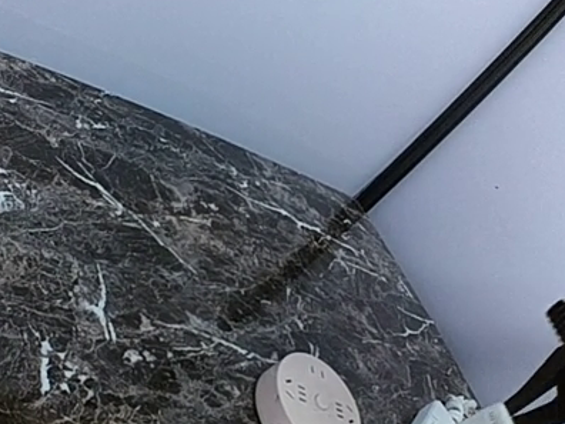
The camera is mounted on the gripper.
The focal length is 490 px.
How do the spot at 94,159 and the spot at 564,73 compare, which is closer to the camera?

the spot at 94,159

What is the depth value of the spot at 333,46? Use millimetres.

720 mm

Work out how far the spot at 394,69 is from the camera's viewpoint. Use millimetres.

809 mm

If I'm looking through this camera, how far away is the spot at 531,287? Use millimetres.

776 mm

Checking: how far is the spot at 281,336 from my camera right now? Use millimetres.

475 mm

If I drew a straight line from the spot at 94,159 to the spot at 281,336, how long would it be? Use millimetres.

256 mm

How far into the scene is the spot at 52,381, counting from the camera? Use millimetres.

264 mm

